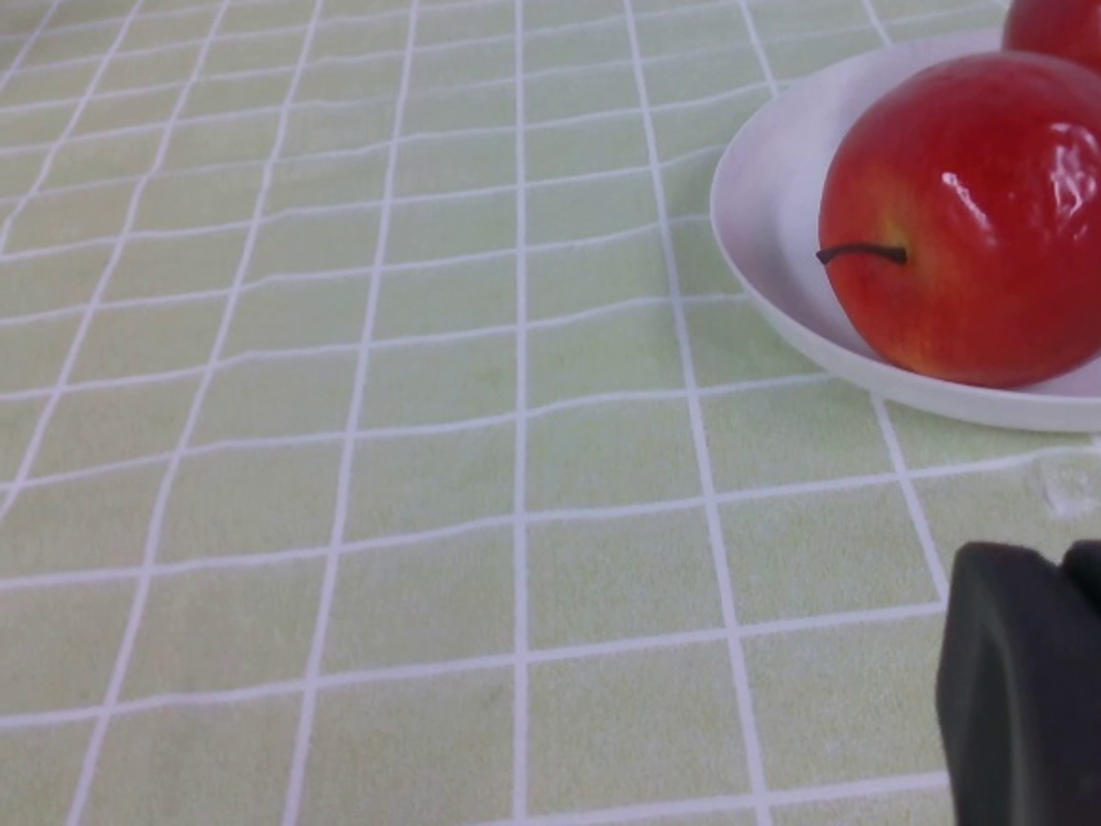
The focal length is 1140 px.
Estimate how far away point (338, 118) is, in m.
0.472
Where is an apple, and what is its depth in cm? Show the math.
Location: (1007, 194)
Opposite edges: (974, 385), (1029, 53)
Apparent size = √((1029 - 974)² + (385 - 53)²) = 337 px
Physical size ≈ 7.8 cm
Depth = focal length × physical size / apparent size = 1140 × 7.8 / 337 = 26.4 cm
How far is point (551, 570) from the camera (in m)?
0.278
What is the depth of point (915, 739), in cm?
23.3
